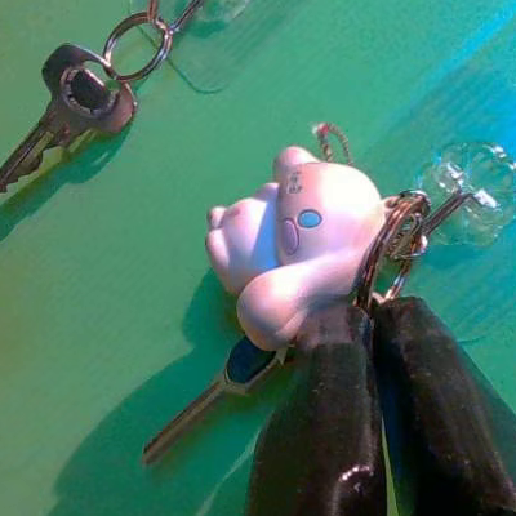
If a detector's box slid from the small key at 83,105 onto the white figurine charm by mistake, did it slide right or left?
right
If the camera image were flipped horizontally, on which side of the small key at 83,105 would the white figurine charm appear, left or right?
left
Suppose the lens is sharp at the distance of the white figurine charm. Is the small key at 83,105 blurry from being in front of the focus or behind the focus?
behind the focus
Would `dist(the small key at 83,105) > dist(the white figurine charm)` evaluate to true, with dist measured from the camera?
yes
